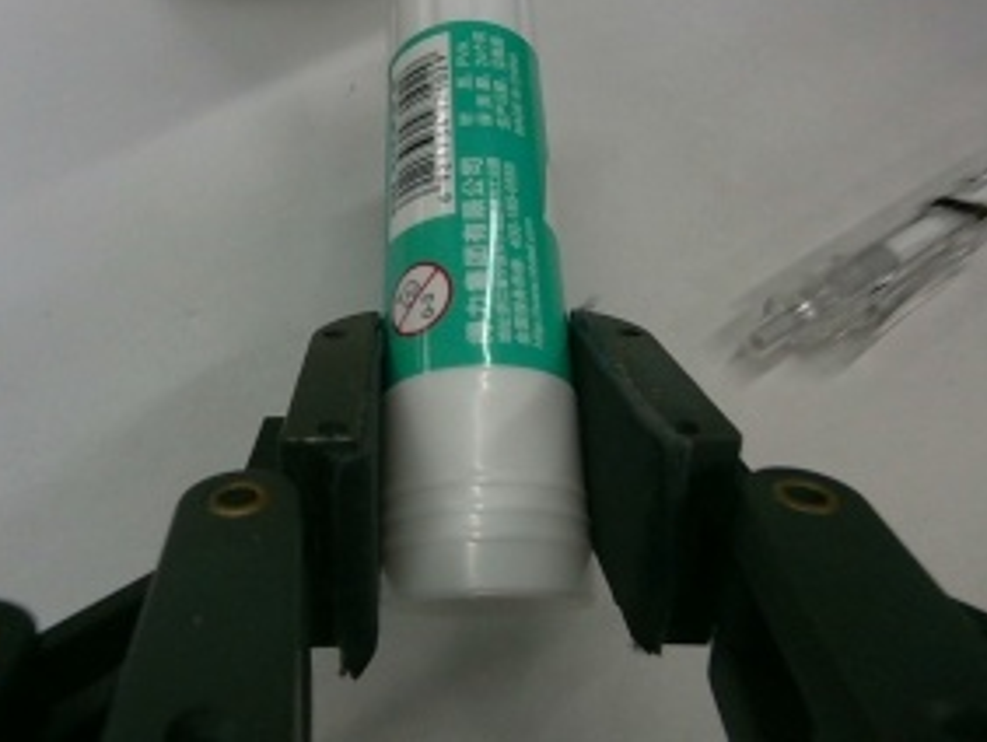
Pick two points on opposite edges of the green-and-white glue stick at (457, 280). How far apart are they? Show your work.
Actual size ≈ 2.0 cm
Endpoints: (386, 280), (561, 280)
Size in the image = 561 − 386 = 175 px
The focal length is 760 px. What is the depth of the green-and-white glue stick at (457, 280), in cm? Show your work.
Depth = focal length × actual size ÷ size in the image = 760 × 2.0 ÷ 175 = 8.7 cm
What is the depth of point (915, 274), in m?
0.16
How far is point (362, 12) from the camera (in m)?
0.19
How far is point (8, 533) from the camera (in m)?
0.12
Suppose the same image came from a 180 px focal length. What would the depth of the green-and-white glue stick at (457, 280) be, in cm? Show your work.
Depth = focal length × actual size ÷ size in the image = 180 × 2.0 ÷ 175 = 2.1 cm
